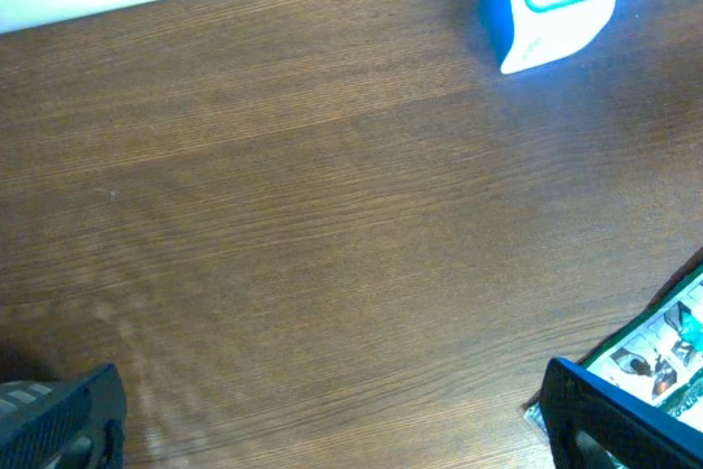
Compared with the jaws, is the green packet at pixel (671, 358) on the left or the right? Right.
How far away from the viewer does the green packet at pixel (671, 358) sit? Roughly is fine. Don't use digits. Thirty-eight centimetres.
